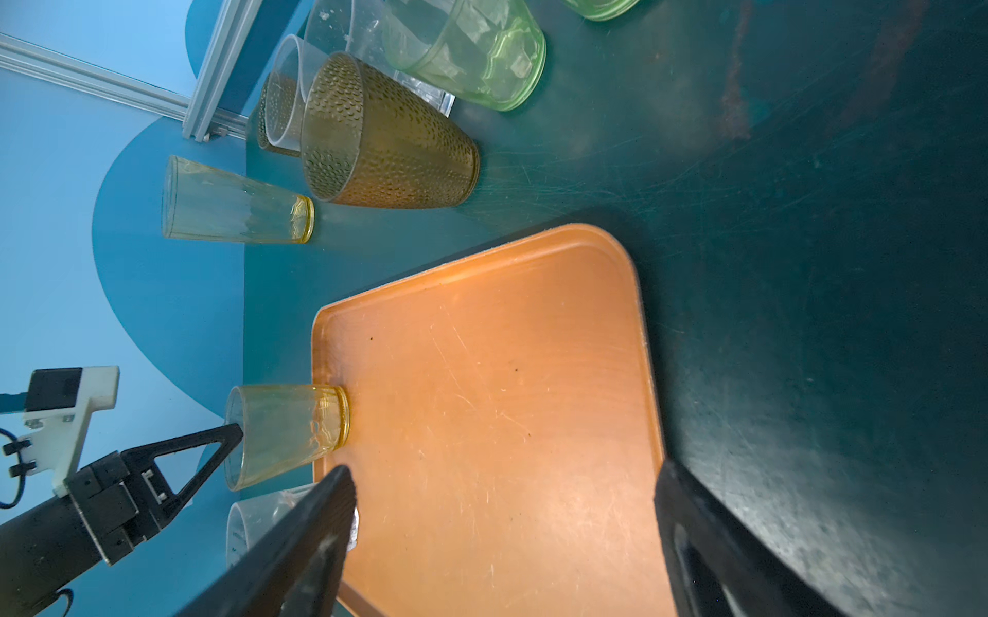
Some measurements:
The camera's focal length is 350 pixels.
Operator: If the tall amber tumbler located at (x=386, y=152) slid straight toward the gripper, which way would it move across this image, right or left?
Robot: right
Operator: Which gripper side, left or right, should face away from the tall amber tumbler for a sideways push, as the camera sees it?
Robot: right
